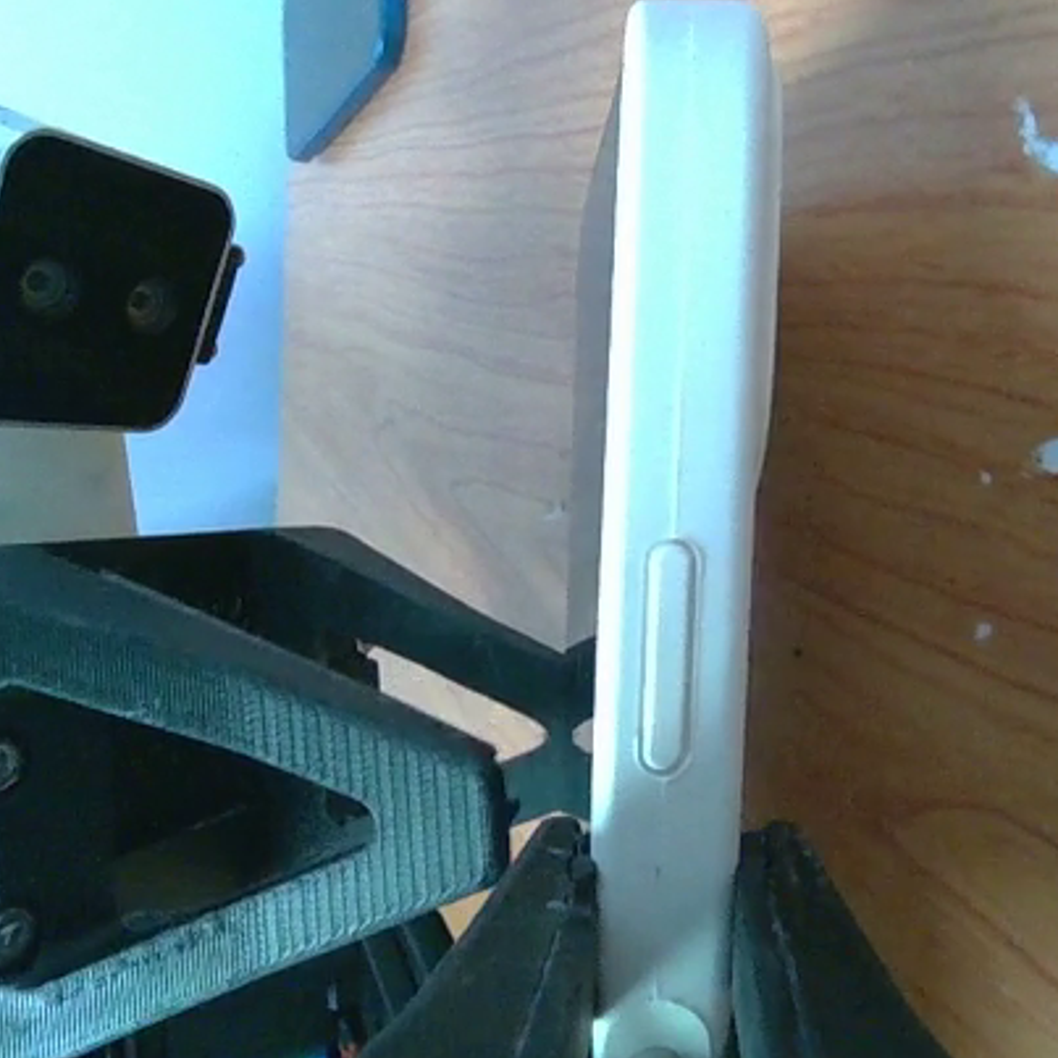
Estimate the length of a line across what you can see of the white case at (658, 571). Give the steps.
Actual span: about 1.1 cm
Endpoints: (599, 569), (749, 575)
Span in the image = sqrt((749 - 599)^2 + (575 - 569)^2) = 150 px
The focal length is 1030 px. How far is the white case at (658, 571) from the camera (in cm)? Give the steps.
Depth = focal length * actual span / span in the image = 1030 * 1.1 / 150 = 7.6 cm
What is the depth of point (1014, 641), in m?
0.11
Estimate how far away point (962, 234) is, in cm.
11.3
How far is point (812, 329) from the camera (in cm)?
13.7
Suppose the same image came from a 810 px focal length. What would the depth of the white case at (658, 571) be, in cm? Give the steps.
Depth = focal length * actual span / span in the image = 810 * 1.1 / 150 = 5.9 cm
